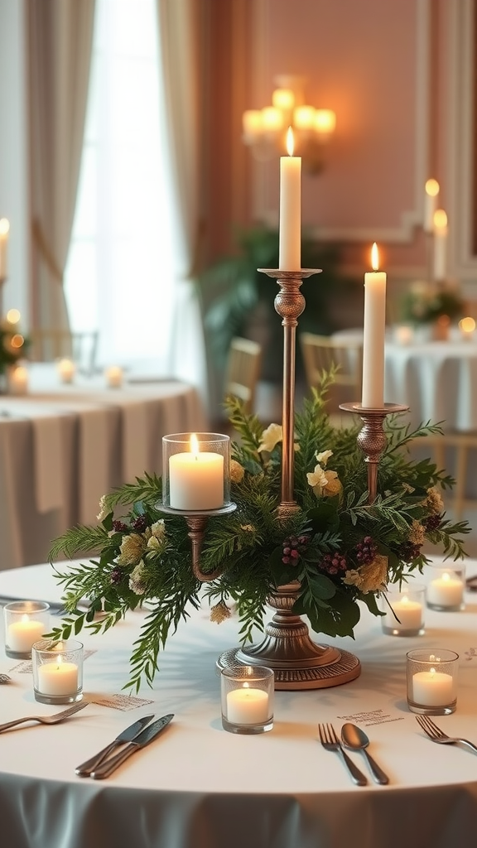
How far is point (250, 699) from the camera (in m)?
2.12
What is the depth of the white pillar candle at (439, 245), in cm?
705.5
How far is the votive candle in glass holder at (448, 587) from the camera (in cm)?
264.4
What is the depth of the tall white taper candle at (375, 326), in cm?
224.5
